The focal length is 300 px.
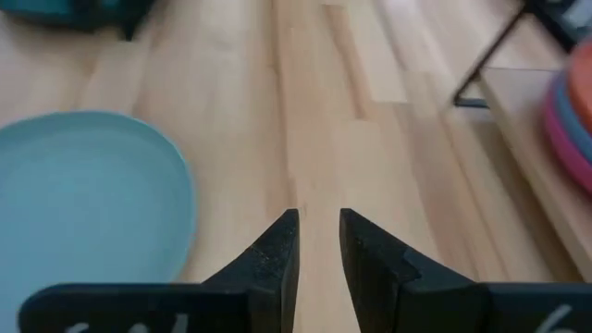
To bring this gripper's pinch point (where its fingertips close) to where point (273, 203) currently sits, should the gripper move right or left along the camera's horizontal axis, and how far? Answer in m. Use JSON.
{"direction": "left", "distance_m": 0.027}

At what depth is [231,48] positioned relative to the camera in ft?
1.073

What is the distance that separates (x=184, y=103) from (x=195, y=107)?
0.040 ft

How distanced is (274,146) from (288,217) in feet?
0.566

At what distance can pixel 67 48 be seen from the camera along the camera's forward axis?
0.300 metres

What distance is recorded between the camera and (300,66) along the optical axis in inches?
12.81

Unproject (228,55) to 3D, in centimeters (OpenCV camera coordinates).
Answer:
(-7.2, -12.2, 32.1)

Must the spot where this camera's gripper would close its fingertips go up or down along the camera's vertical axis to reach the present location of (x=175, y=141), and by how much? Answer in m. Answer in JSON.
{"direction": "up", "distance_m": 0.041}

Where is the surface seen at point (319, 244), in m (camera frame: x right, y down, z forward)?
(0.018, 0.057, 0.223)

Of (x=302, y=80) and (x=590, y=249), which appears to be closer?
(x=590, y=249)

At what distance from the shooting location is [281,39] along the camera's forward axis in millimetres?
346

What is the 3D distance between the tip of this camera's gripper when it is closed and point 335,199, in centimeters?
13.7

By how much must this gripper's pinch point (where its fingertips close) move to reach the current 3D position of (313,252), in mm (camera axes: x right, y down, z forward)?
(3, 43, 109)

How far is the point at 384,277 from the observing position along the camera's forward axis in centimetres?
6.8

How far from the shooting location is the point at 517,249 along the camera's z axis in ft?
0.787

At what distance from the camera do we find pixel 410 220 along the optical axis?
0.242 meters

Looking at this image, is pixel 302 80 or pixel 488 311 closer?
pixel 488 311

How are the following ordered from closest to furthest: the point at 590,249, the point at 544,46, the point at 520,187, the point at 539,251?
the point at 590,249 → the point at 539,251 → the point at 520,187 → the point at 544,46

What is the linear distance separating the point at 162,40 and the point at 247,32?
93 mm

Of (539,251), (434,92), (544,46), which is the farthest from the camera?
(544,46)

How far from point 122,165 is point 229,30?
0.652ft

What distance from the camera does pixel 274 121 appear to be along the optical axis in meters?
0.280

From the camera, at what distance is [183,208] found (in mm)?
220

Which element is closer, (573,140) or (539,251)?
(573,140)

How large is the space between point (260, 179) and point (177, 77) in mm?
142

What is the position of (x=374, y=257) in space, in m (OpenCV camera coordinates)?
(0.020, 0.022, 0.074)

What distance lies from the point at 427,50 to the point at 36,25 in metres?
0.440
